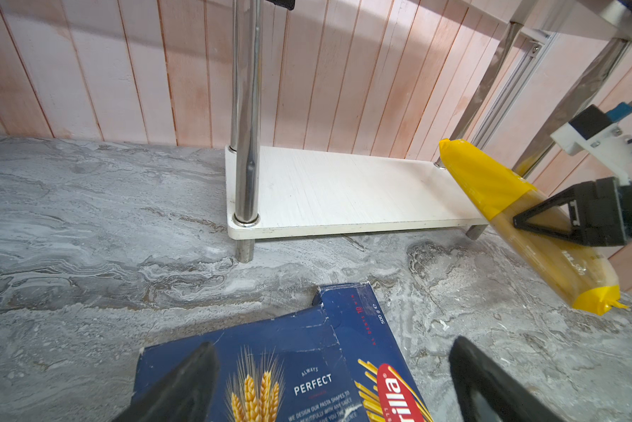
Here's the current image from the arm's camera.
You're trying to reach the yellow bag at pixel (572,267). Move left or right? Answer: Right.
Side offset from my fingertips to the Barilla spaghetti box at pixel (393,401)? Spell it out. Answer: Five centimetres right.
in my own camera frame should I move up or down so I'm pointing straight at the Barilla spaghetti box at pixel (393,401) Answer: Down.
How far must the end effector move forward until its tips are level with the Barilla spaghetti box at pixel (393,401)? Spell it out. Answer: Five centimetres.
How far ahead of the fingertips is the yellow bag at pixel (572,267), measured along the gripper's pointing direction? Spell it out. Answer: Fifteen centimetres.
